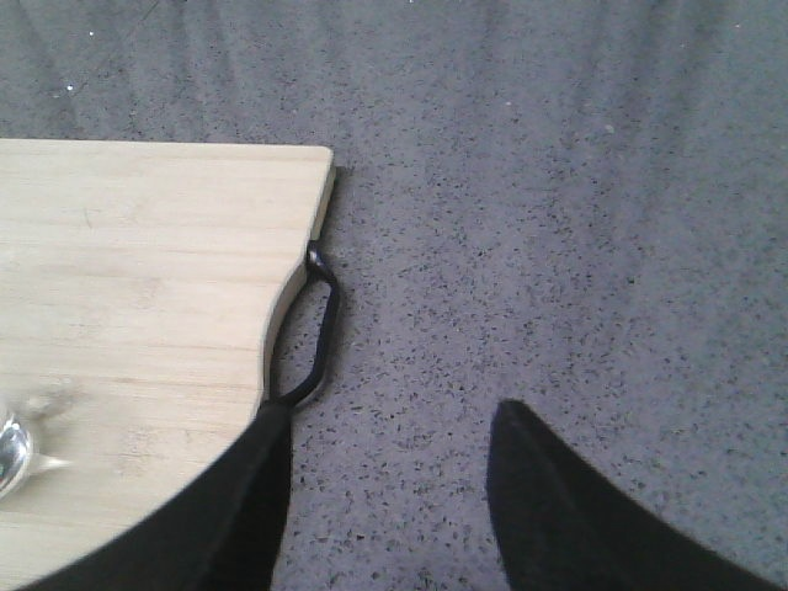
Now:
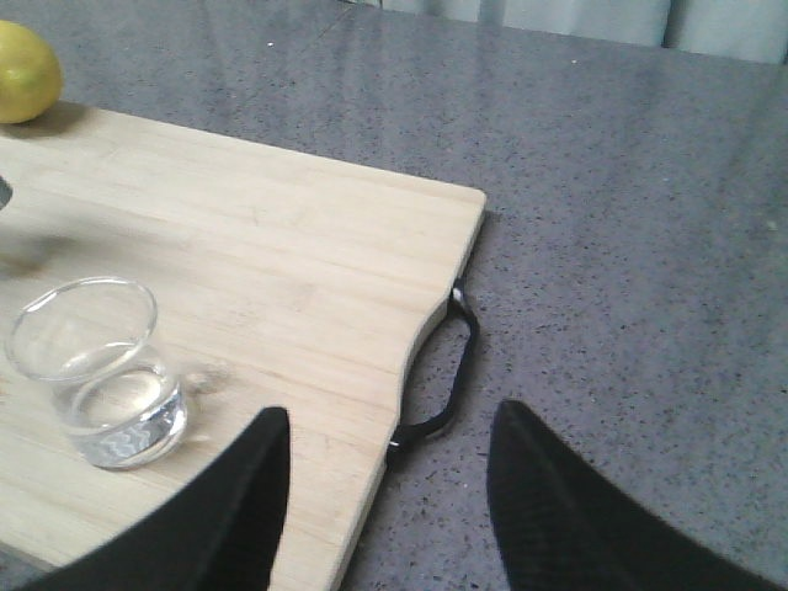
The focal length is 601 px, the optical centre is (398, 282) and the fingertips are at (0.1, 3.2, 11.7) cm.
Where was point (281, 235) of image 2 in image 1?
[118, 233]
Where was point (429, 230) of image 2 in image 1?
[277, 197]
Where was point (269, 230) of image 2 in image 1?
[104, 231]
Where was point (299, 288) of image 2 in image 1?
[143, 284]
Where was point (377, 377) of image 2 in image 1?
[236, 357]
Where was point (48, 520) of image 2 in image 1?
out of view
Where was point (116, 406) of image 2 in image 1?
out of view
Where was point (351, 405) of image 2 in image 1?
[210, 392]
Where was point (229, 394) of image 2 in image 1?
[77, 411]
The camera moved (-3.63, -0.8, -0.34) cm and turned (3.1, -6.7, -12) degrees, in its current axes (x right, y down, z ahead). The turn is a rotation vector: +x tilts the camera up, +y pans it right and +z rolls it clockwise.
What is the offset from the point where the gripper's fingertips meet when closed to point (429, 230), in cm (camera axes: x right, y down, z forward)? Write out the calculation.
In image 1: (277, 197)
Lens distortion: small
Corrected for the turn = (277, 197) rotated by (-3.1, 6.7, 12) degrees = (365, 215)
Parallax in x = 365 - 429 = -64 px
Pixels from centre = 365 - 398 = -33 px
Depth = (focal length × move right - pixels from centre × move ahead) / parallax = (601 × (-3.63) - (-33) × (-0.34)) / (-64) = (-2181.63 - 11.22) / (-64) = -2192.85 / (-64) = 34.3 cm
Right of the camera = (x - centre x) × depth / focal length = (429 - 398) × 34.3 / 601 = 1.8 cm
Down from the camera = (y - centre y) × depth / focal length = (230 - 282) × 34.3 / 601 = -3.0 cm
Offset = (right, down, depth) - fingertips = (1.8, -3.0, 34.3) - (0.1, 3.2, 11.7) = (1.7, -6.2, 22.6) cm
If I closed now, would that point be between the fingertips? no
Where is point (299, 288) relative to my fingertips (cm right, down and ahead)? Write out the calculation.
In image 1: (143, 284)
Lens distortion: small
Corrected for the turn = (143, 284) rotated by (-3.1, 6.7, 12) degrees = (224, 272)
Parallax in x = 224 - 299 = -75 px
Pixels from centre = 224 - 398 = -174 px
Depth = (focal length × move right - pixels from centre × move ahead) / parallax = (601 × (-3.63) - (-174) × (-0.34)) / (-75) = (-2181.63 - 59.16) / (-75) = -2240.79 / (-75) = 29.9 cm
Right of the camera = (x - centre x) × depth / focal length = (299 - 398) × 29.9 / 601 = -4.9 cm
Down from the camera = (y - centre y) × depth / focal length = (288 - 282) × 29.9 / 601 = 0.3 cm
Offset = (right, down, depth) - fingertips = (-4.9, 0.3, 29.9) - (0.1, 3.2, 11.7) = (-5.0, -2.9, 18.2) cm
If I closed now, would that point be between the fingertips? no
